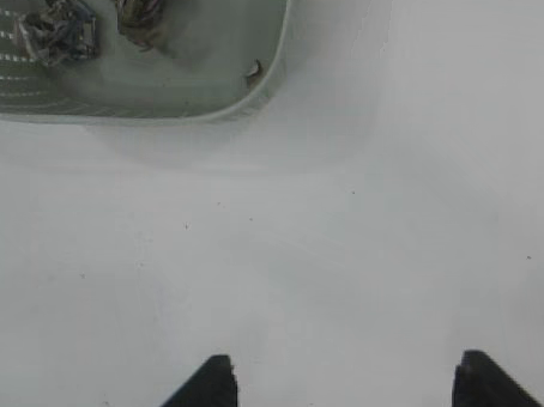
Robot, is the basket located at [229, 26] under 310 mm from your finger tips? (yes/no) Yes.
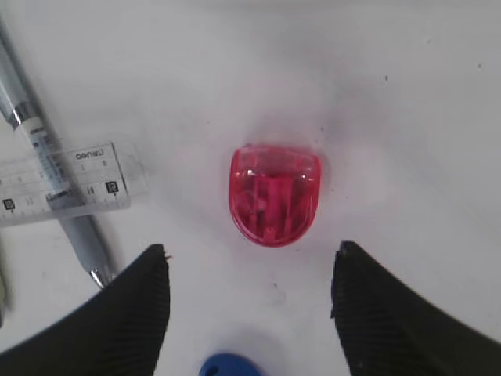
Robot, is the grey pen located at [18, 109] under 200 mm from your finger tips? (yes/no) Yes.
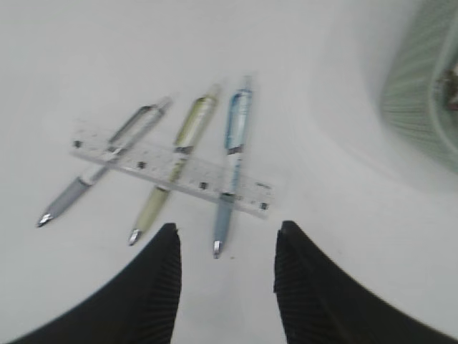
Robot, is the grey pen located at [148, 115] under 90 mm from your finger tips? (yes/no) No.
